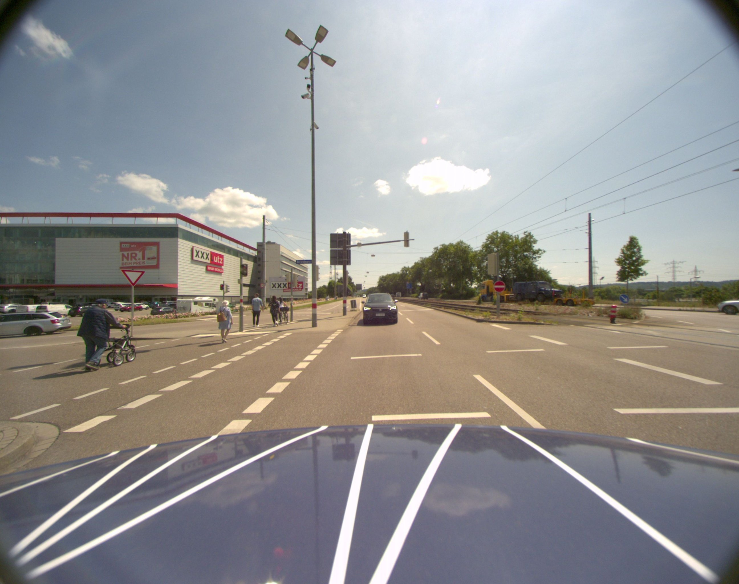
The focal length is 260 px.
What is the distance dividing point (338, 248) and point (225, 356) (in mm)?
13228

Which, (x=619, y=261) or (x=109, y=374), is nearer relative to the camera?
(x=109, y=374)

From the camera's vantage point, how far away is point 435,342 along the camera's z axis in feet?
28.6

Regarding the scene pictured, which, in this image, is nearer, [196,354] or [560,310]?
[196,354]

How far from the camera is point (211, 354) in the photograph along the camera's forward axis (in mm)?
8064

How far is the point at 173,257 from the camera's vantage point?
7770cm

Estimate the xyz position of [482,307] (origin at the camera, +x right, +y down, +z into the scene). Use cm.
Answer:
(1248, 142, 2890)

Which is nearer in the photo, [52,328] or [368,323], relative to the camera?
[368,323]

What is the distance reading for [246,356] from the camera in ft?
24.9

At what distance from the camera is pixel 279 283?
2281 inches

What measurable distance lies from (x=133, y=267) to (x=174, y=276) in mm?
12146

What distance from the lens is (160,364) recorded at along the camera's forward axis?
706 centimetres

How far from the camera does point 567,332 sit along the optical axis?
9.94 metres

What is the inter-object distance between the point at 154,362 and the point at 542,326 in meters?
14.0

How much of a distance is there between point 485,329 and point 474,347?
12.7 ft

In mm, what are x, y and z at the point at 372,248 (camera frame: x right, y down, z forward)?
(110, -3569, 19973)

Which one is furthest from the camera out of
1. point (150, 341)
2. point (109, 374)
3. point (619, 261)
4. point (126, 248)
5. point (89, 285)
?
point (126, 248)

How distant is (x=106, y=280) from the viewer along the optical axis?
254 feet

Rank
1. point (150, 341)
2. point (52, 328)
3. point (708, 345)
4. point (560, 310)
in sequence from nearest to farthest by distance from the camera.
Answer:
point (708, 345) < point (150, 341) < point (52, 328) < point (560, 310)

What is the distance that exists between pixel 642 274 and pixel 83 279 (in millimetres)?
126394

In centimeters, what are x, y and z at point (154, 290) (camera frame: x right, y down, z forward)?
(-6476, -132, 7750)

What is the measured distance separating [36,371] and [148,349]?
8.98 feet

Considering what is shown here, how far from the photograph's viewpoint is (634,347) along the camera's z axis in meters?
7.18
